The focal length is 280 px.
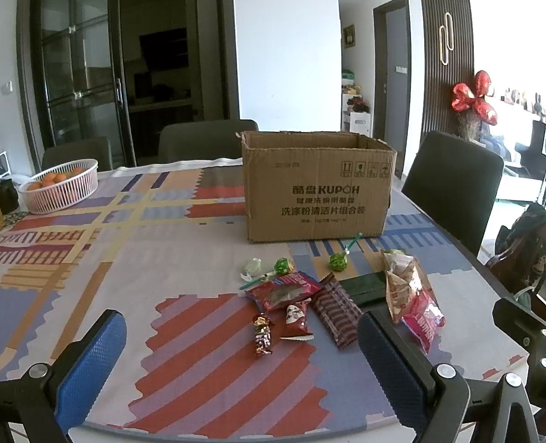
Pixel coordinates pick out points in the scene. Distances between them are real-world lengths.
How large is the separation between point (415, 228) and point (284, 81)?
50.10 inches

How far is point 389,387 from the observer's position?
0.247 feet

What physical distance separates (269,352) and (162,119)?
342.9 cm

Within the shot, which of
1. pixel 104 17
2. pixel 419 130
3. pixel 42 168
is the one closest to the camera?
pixel 42 168

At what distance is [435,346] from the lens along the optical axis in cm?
25.7

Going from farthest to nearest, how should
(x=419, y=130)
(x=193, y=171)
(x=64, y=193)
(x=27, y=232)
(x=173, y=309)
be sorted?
(x=419, y=130), (x=193, y=171), (x=64, y=193), (x=27, y=232), (x=173, y=309)

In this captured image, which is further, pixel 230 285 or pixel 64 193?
pixel 64 193

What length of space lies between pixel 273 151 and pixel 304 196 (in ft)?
0.268

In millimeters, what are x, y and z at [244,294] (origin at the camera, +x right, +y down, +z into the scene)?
(-35, 92, 342)

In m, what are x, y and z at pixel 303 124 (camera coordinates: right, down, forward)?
(0.186, -0.574, 1.588)

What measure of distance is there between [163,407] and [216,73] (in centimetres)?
172.2

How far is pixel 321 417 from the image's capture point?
19.7 cm

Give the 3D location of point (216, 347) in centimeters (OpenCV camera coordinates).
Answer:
(-5.7, 13.2, 26.8)

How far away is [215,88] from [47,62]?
1.286 metres

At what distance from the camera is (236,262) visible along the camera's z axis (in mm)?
402

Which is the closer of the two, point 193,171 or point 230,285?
point 230,285

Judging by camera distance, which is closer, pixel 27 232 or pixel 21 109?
pixel 27 232

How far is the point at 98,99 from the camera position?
58.00 inches

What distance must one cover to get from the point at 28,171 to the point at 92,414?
2.214 metres

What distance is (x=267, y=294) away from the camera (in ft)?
1.067

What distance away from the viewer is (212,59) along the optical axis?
1486mm

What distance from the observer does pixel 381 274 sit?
0.366 metres

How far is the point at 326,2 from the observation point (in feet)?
4.053
